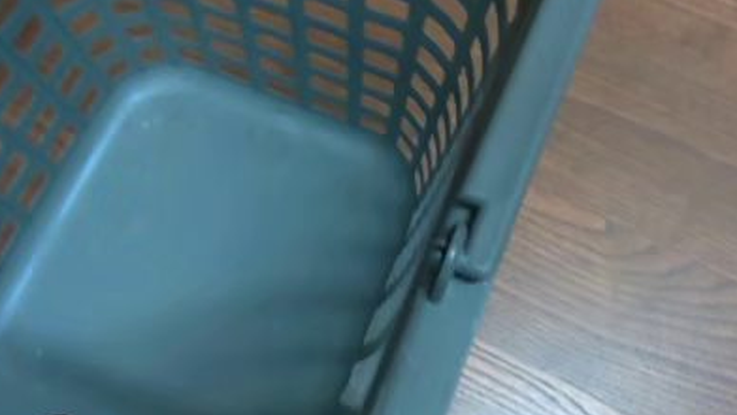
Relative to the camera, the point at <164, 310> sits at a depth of 40.4 centimeters.
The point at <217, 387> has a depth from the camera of 39.0 centimeters.
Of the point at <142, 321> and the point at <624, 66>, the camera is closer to the point at <142, 321>.
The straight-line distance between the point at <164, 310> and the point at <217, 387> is 6.2 centimeters.
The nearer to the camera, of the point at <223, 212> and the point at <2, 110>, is the point at <2, 110>.
